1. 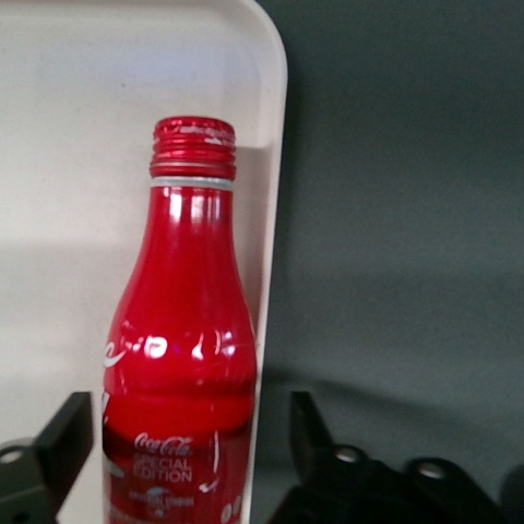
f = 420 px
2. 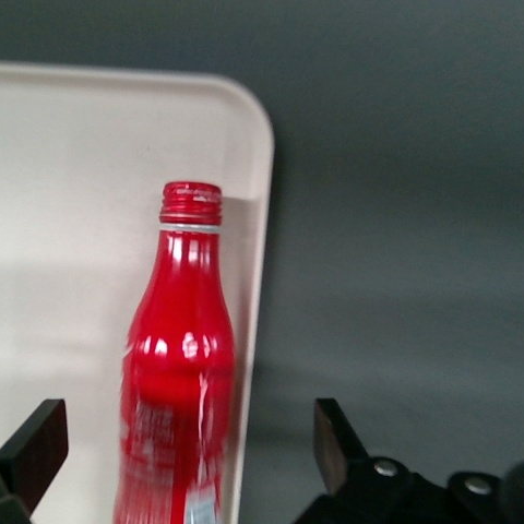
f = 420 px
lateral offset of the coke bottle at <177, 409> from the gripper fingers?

left by 0.7 cm

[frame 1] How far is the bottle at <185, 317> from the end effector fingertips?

about 4.1 cm

